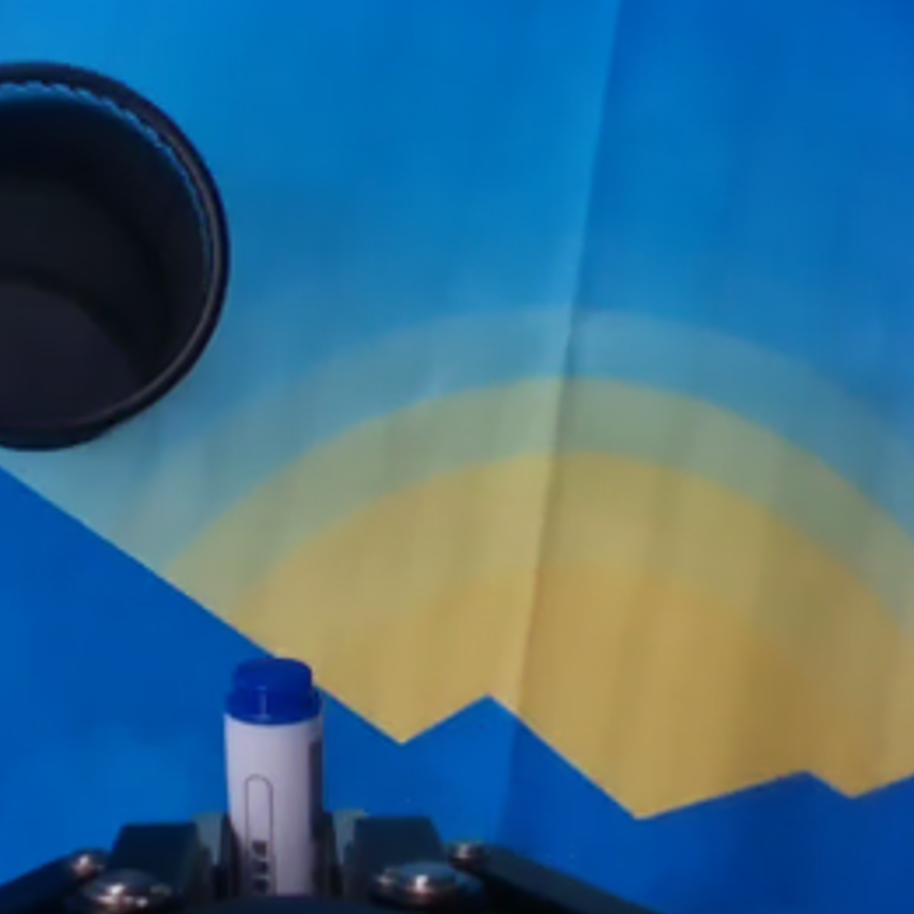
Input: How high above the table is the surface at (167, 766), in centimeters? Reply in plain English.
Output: The surface at (167, 766) is 0.0 centimetres above the table.
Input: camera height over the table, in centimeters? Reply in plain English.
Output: The camera is 46.1 centimetres above the table.
